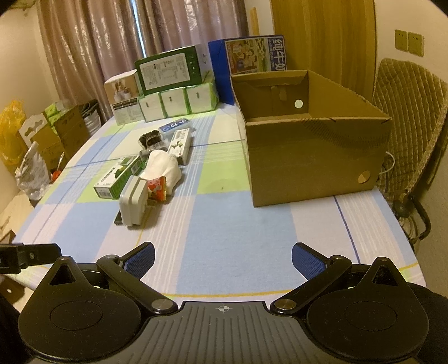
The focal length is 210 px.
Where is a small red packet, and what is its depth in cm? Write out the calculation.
Pixel: (157, 189)
Opposite edges: (156, 178), (158, 201)
Size in pixels = sqrt((158 - 156)^2 + (201 - 178)^2) = 23 px
Real size ≈ 3.9 cm
Distance = focal length * real size / size in pixels = 210 * 3.9 / 23 = 35.6 cm
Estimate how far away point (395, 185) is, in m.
0.628
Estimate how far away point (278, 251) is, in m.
0.249
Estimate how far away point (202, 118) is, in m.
0.611
